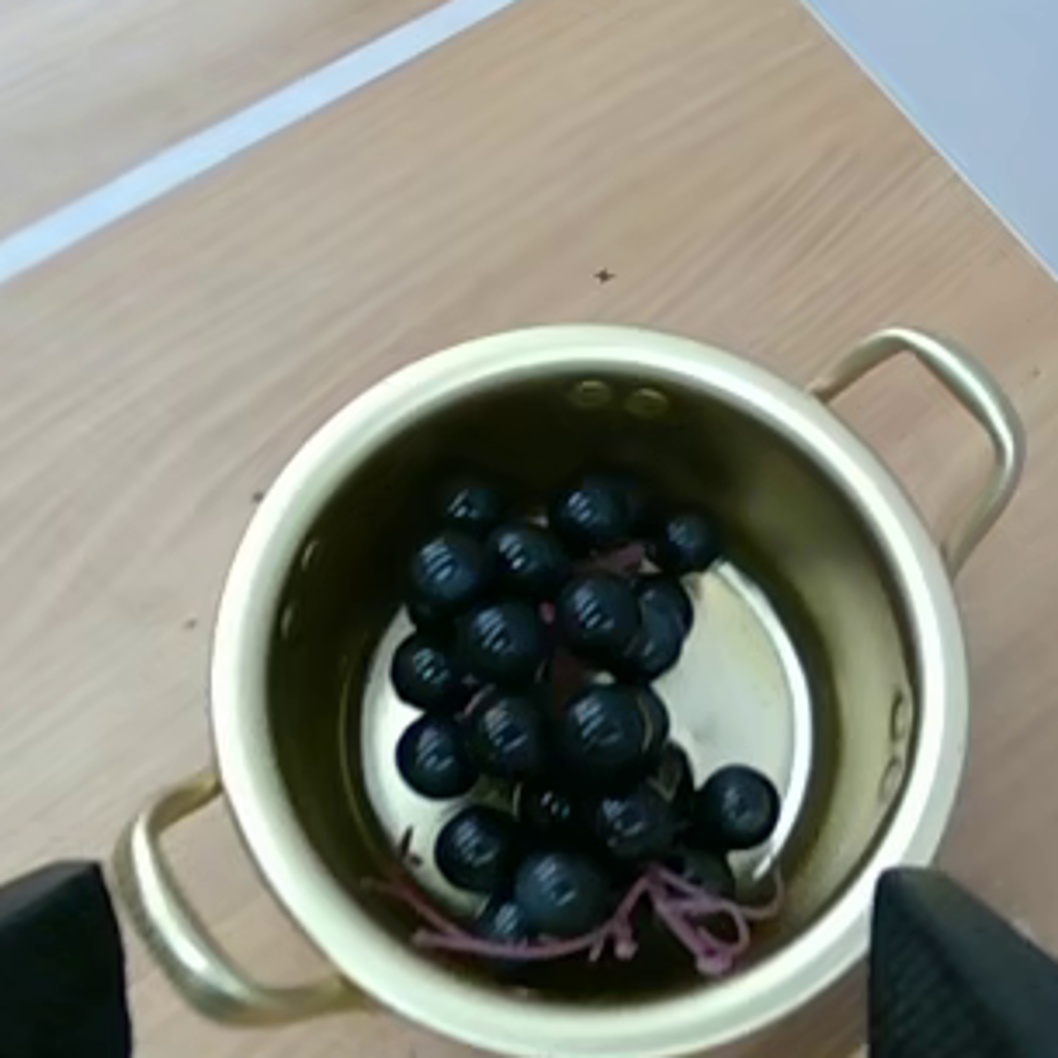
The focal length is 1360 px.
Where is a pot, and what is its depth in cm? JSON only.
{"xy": [820, 674], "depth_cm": 35.6}
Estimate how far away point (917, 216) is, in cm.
42.4
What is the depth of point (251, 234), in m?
0.402
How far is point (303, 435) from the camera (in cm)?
38.3
